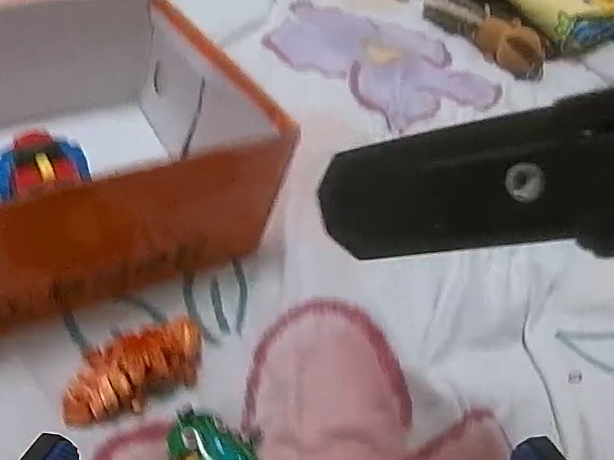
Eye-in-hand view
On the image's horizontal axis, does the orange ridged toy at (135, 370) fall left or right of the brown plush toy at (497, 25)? left
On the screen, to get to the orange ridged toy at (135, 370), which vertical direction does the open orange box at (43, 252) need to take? down
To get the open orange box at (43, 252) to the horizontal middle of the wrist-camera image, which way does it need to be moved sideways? right
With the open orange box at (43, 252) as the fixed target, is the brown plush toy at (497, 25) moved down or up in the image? down
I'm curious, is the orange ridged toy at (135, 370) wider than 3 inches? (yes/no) no
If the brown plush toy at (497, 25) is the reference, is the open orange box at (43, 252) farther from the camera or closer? closer
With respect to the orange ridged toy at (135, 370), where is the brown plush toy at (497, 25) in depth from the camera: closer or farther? farther
